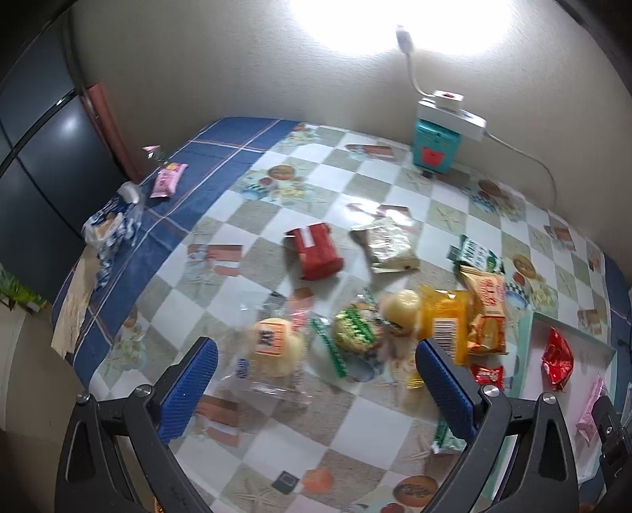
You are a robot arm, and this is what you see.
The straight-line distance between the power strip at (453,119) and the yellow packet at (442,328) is 32.3 cm.
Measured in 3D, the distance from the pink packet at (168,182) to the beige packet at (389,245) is 40.6 cm.
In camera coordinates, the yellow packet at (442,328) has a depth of 20.5 cm.
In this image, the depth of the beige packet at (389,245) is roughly 28.1 cm.
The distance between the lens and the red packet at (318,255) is 27.1 cm.
